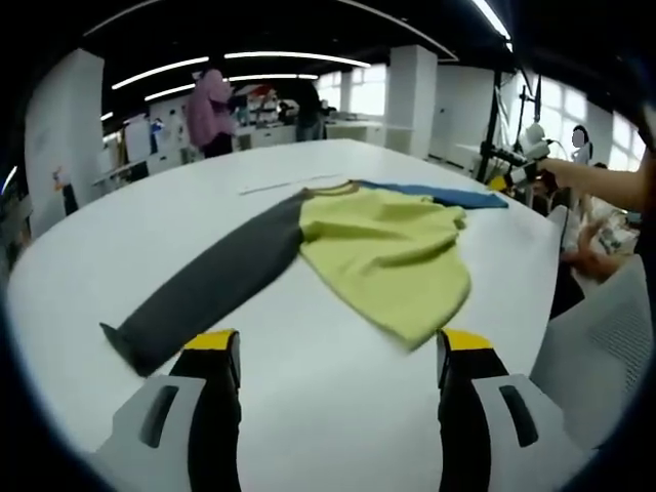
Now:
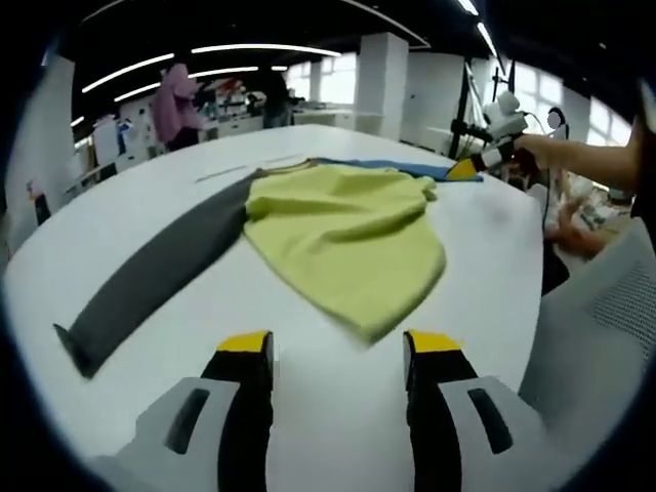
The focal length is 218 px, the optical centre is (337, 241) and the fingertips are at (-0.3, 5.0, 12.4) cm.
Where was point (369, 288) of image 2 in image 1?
[410, 307]
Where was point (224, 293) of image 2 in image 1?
[290, 306]
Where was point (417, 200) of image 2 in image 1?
[449, 231]
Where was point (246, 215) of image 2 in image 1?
[303, 237]
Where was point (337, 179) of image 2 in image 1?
[380, 207]
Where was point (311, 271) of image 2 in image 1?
[363, 290]
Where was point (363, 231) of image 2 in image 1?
[406, 257]
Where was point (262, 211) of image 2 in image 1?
[316, 233]
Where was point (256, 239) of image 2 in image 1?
[314, 259]
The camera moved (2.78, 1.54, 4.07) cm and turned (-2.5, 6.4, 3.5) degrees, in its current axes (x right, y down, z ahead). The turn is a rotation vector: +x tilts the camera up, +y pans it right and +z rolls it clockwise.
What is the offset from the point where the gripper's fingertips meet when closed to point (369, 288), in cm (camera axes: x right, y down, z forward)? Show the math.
In image 1: (410, 307)
Lens distortion: too large to triangulate
Depth ≈ 17.3 cm
Right of the camera = (x - centre x) · depth / focal length = (369 - 337) · 17.3 / 218 = 2.5 cm
Down from the camera = (y - centre y) · depth / focal length = (288 - 241) · 17.3 / 218 = 3.7 cm
From the fingertips = (right, down, depth) - fingertips = (2.5, 3.7, 17.3) - (-0.3, 5.0, 12.4) = (2.8, -1.3, 4.9) cm
Between the fingers? no
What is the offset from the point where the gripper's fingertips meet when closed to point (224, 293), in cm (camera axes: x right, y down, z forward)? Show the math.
In image 1: (290, 306)
Lens distortion: too large to triangulate
Depth ≈ 16.0 cm
Right of the camera ≈ -9.3 cm
Down from the camera ≈ 4.3 cm
From the fingertips = (right, down, depth) - fingertips = (-9.3, 4.3, 16.0) - (-0.3, 5.0, 12.4) = (-9.0, -0.7, 3.6) cm
Between the fingers? no
